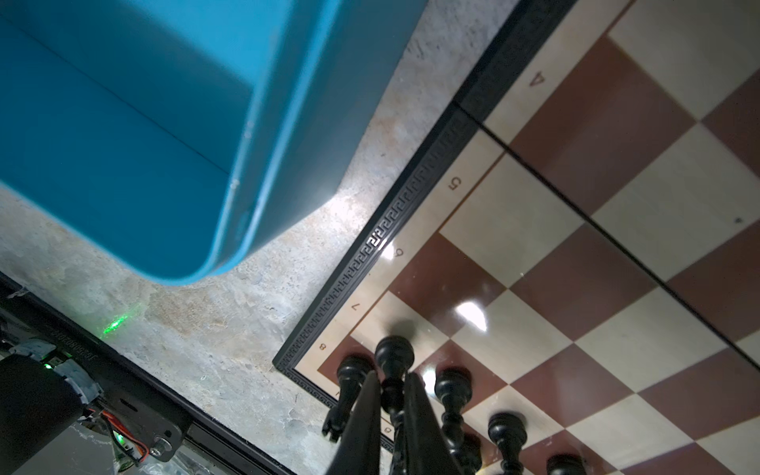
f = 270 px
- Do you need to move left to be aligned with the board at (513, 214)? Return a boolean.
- false
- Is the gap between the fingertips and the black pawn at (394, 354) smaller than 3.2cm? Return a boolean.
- true
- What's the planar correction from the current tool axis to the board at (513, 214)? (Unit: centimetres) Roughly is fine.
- right: 4cm; up: 5cm
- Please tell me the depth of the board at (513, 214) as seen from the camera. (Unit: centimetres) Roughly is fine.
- 8cm
